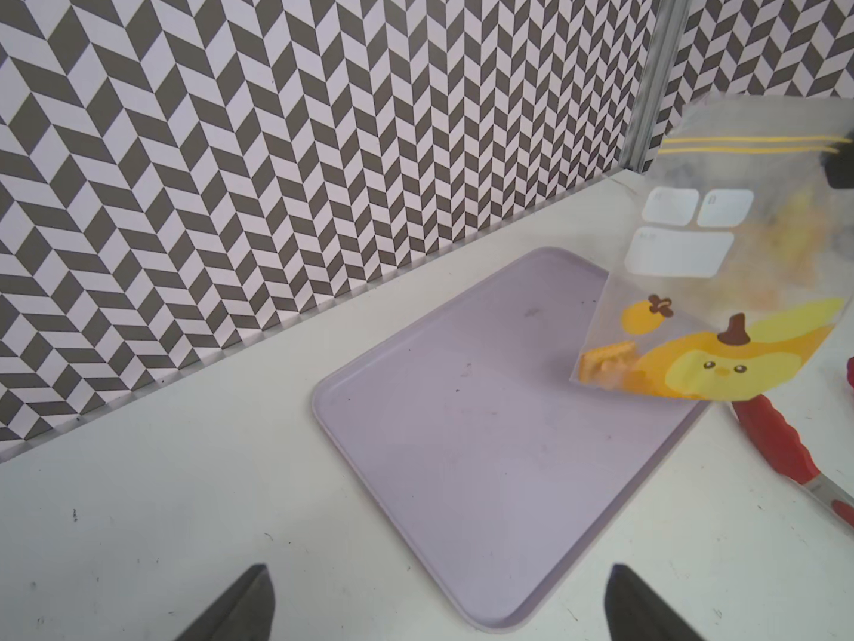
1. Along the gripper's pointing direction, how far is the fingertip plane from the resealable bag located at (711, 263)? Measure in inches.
7.7 in
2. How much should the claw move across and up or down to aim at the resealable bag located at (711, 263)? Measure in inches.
right: 7.9 in / up: 0.4 in
